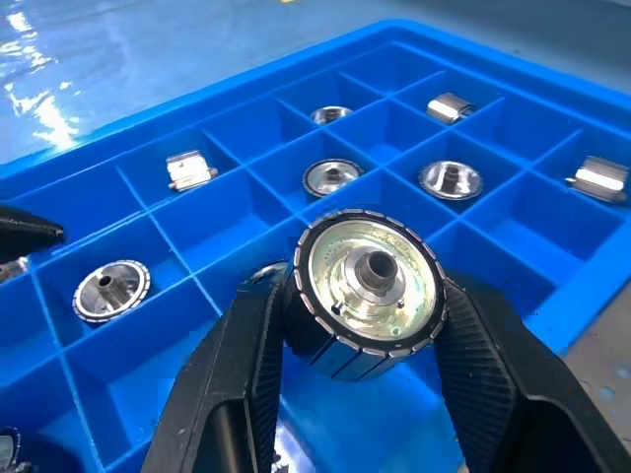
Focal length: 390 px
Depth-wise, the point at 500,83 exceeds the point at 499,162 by 3.3 cm.
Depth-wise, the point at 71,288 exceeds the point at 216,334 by 10.6 cm.
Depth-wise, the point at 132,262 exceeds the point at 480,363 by 11.1 cm.
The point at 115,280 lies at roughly 17.3 cm from the camera.
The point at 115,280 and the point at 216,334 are 12.4 cm apart.
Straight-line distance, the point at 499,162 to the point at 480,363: 15.8 cm.
